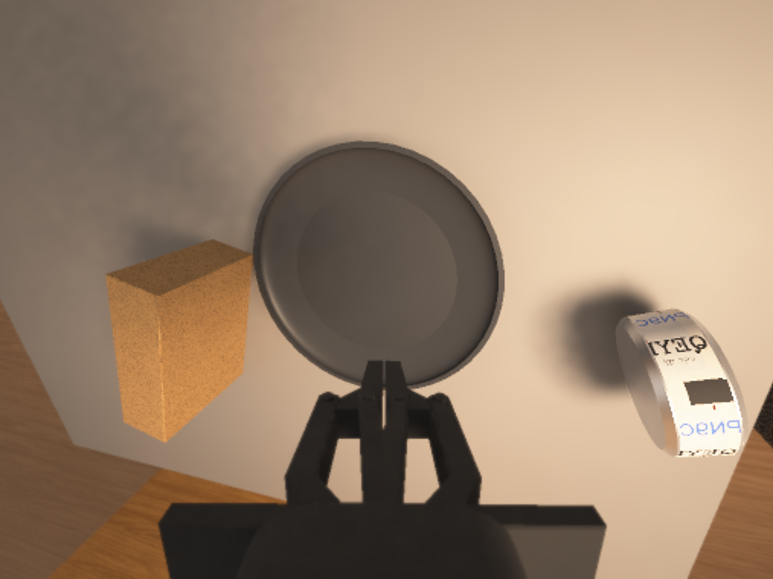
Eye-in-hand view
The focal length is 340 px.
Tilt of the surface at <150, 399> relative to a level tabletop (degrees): 0°
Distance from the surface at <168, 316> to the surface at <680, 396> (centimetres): 31.8 cm
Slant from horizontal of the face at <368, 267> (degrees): 0°
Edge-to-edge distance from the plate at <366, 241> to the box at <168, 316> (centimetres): 1.1 cm
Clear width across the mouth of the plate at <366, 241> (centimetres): 20.5 cm
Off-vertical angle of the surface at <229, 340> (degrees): 0°
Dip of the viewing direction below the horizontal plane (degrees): 62°
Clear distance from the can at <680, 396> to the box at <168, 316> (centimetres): 29.6 cm
